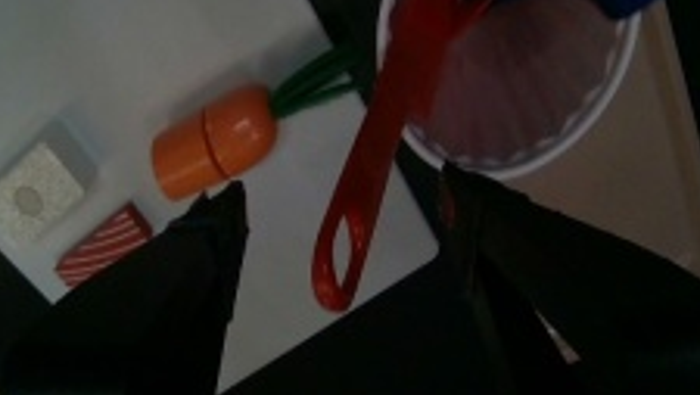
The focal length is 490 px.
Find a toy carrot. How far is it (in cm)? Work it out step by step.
Location: (234, 129)
Endpoints: (156, 179), (353, 61)
Apparent size = √((353 − 156)² + (179 − 61)²) = 230 px
True size ≈ 13.3 cm
Distance from the camera = focal length × true size / apparent size = 490 × 13.3 / 230 = 28.3 cm
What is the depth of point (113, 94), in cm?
31.9
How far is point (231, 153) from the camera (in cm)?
29.6
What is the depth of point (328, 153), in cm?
34.2
